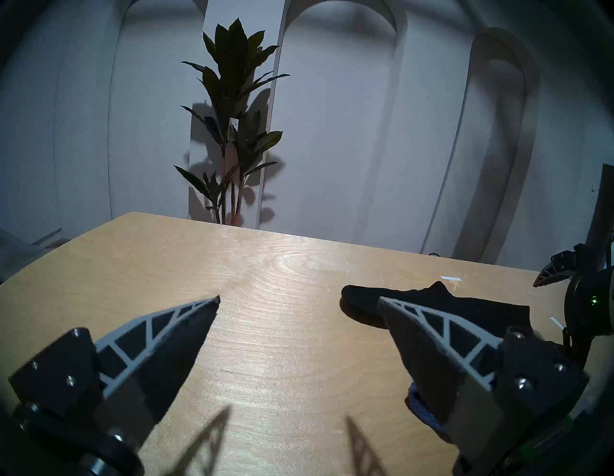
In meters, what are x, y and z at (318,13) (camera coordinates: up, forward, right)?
(1.539, 1.361, 0.109)

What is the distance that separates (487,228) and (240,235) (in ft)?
7.81

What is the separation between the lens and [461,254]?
6.739ft

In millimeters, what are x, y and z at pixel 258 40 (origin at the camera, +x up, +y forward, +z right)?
(984, 1041, -222)

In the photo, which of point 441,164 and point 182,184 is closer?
point 441,164

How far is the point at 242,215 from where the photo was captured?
1.67 m

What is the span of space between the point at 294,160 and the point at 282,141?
6.29 inches

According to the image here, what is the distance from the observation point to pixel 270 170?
1.75m

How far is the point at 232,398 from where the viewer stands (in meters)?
0.16

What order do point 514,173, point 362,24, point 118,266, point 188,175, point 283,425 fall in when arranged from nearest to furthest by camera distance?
point 283,425 < point 118,266 < point 188,175 < point 362,24 < point 514,173

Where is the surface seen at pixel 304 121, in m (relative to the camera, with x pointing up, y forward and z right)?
(0.827, 1.631, 0.012)

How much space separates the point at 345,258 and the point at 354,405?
274 mm

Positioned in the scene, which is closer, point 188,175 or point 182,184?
point 188,175

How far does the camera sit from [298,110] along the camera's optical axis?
1.60 metres

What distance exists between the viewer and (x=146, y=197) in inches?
69.08

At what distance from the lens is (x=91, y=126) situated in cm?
137.4

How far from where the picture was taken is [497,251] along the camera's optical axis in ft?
6.08

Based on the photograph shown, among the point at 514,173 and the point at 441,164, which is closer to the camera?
the point at 441,164

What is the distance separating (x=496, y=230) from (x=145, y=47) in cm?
322.7

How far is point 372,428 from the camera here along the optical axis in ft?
0.51

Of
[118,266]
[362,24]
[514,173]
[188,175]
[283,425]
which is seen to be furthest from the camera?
[514,173]

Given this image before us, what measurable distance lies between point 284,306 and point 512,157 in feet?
8.19

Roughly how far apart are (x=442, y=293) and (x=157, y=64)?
2.11m
